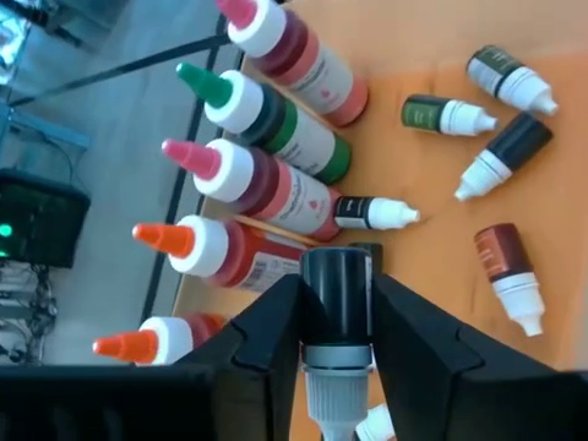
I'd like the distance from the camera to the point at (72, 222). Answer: Estimated at 2.36 m.
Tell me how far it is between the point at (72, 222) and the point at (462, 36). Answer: I get 2.55 m.
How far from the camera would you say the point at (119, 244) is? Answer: Close to 2.08 m.
